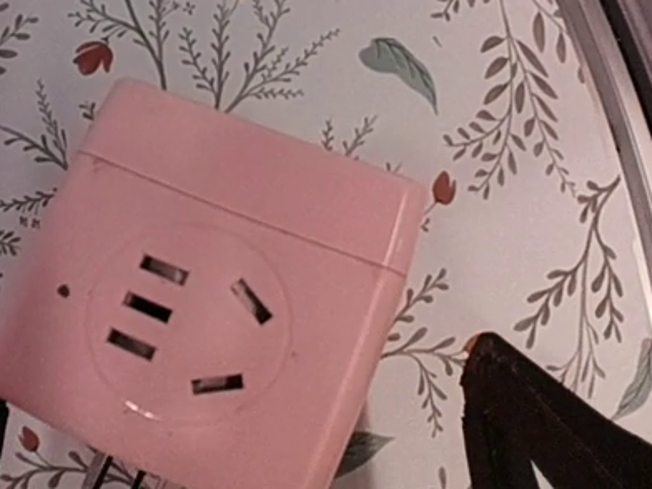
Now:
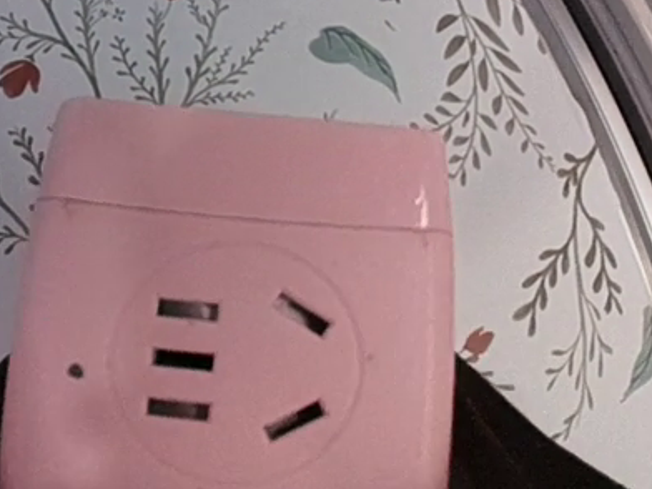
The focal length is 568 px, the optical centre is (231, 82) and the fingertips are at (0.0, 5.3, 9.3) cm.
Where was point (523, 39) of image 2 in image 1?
[563, 66]
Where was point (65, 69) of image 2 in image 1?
[136, 53]
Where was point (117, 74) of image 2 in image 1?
[182, 62]
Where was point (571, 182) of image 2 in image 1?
[590, 209]
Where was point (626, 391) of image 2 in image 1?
[613, 416]
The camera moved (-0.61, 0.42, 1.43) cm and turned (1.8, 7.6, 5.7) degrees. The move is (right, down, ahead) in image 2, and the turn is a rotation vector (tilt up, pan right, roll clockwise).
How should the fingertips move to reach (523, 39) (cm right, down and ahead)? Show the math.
Same point in image 1: (563, 66)
Lens distortion: too large to triangulate
Depth ≈ 15.8 cm
Right of the camera ≈ 8.9 cm
Down from the camera ≈ -1.3 cm
From the fingertips = (right, down, depth) - fingertips = (8.9, -1.3, 15.8) - (0.0, 5.3, 9.3) = (8.9, -6.6, 6.5) cm
Would closing now pinch that exact spot? no
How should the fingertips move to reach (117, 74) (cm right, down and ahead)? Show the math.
Same point in image 1: (182, 62)
Lens distortion: too large to triangulate
Depth ≈ 14.6 cm
Right of the camera = (x - centre x) · depth / focal length = (117 - 231) · 14.6 / 568 = -2.9 cm
Down from the camera = (y - centre y) · depth / focal length = (74 - 82) · 14.6 / 568 = -0.2 cm
From the fingertips = (right, down, depth) - fingertips = (-2.9, -0.2, 14.6) - (0.0, 5.3, 9.3) = (-2.9, -5.5, 5.3) cm
Would closing now pinch that exact spot? no
